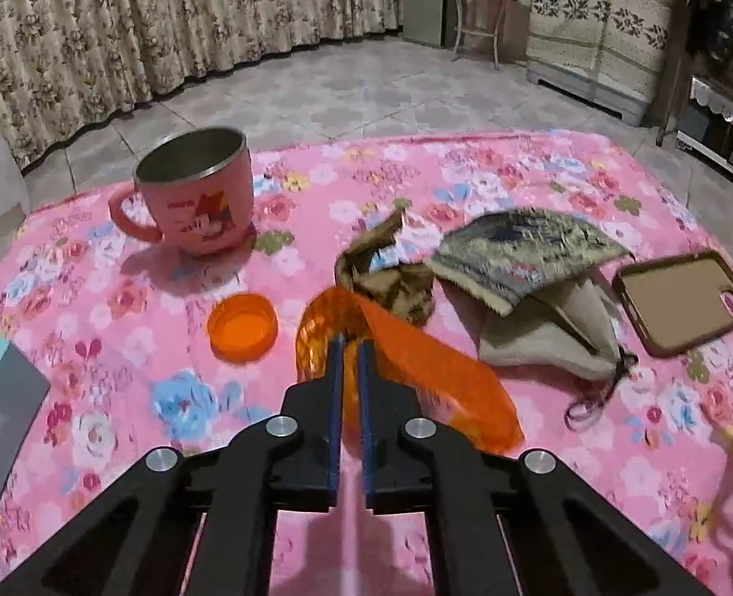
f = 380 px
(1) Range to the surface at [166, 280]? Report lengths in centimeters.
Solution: About 23.8 cm
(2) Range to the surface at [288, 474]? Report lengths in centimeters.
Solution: About 6.8 cm
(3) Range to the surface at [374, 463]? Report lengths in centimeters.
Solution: About 7.2 cm
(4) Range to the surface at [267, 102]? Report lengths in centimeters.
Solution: About 158.5 cm
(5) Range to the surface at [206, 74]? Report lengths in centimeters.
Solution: About 196.3 cm
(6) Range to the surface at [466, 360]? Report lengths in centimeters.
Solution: About 16.2 cm
